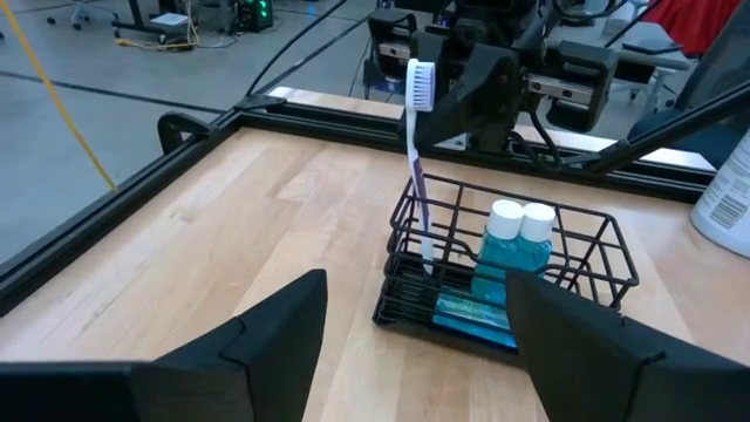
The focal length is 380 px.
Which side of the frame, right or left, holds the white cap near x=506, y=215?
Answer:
right
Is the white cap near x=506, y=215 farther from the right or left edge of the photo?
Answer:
left
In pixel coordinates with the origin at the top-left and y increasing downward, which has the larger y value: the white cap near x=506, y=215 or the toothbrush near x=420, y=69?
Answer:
the white cap
